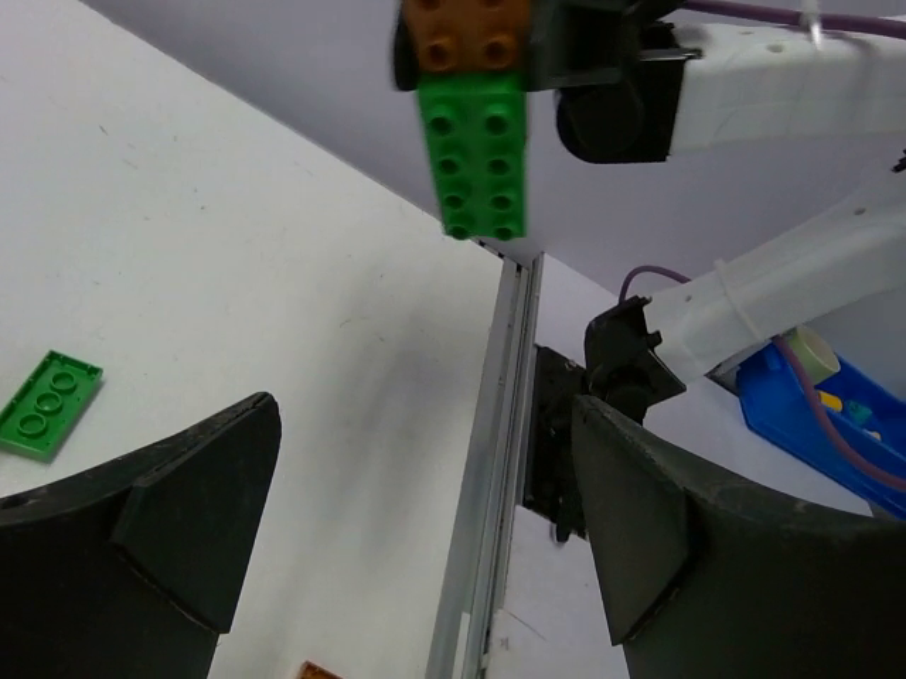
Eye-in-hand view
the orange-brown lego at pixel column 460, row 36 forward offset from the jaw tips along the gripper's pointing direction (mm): 76
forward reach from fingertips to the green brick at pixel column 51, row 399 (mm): 98
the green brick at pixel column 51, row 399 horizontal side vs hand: left
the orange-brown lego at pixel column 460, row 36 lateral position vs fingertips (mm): right by 10
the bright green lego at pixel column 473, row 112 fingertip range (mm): 85
